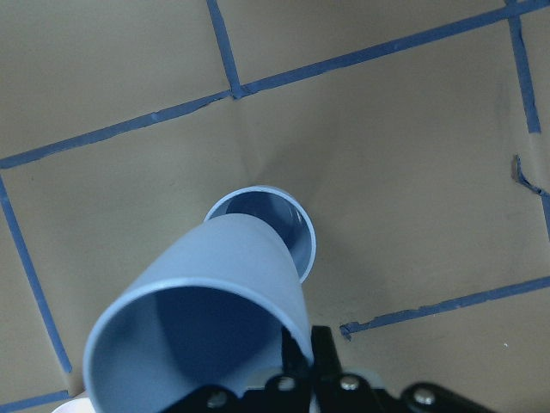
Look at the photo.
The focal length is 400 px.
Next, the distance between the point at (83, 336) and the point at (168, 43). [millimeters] 293 mm.
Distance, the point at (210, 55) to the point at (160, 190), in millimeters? 129 mm.
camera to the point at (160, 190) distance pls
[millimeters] 367 mm.
